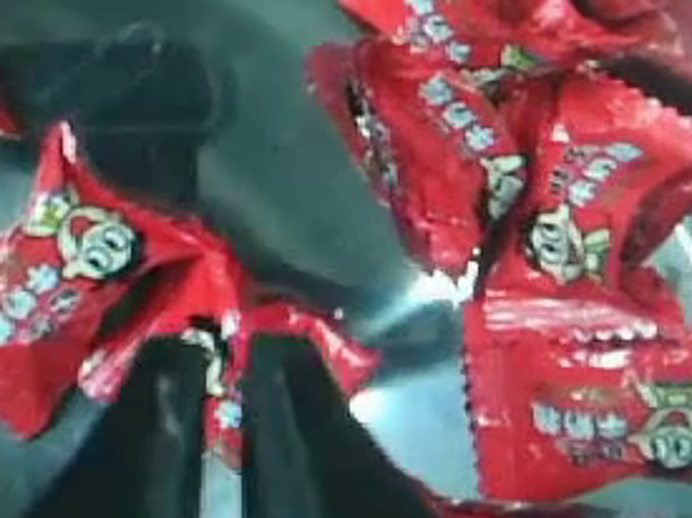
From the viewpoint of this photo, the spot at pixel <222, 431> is one hundred eighty-one millimetres away.
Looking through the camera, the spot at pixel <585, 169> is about one hundred seventy-nine millimetres away.
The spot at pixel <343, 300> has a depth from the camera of one hundred ninety-five millimetres.
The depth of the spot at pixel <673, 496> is two hundred four millimetres.
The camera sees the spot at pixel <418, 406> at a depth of one hundred ninety-eight millimetres.
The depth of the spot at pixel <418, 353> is one hundred ninety-eight millimetres.
